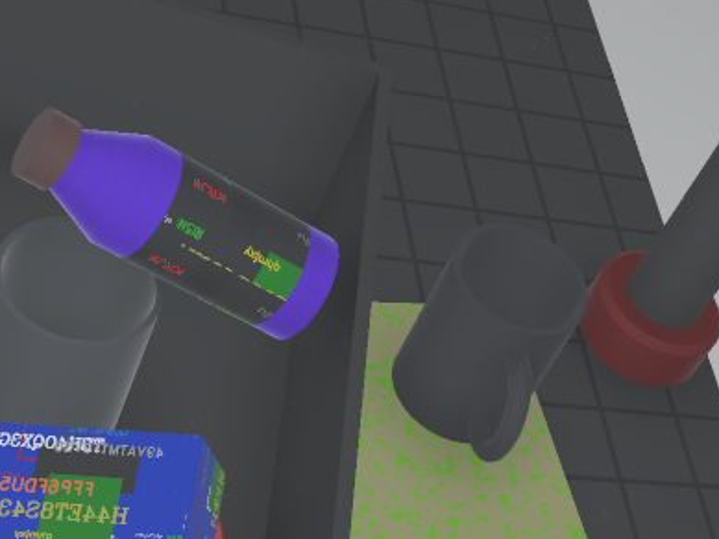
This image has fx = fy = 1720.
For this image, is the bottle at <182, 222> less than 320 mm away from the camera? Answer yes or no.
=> no
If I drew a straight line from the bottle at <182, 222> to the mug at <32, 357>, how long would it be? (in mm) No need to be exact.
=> ~80 mm
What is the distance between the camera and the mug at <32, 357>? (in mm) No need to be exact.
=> The camera is 688 mm from the mug at <32, 357>.
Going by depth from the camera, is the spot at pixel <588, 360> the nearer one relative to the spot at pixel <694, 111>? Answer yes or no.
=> yes
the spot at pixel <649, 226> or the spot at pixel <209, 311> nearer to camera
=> The spot at pixel <209, 311> is closer.
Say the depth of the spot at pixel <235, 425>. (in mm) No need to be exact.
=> The depth is 798 mm.
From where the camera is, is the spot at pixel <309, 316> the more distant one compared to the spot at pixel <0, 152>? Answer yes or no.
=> no
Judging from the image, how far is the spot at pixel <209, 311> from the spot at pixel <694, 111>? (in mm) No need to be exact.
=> 1800 mm or so.
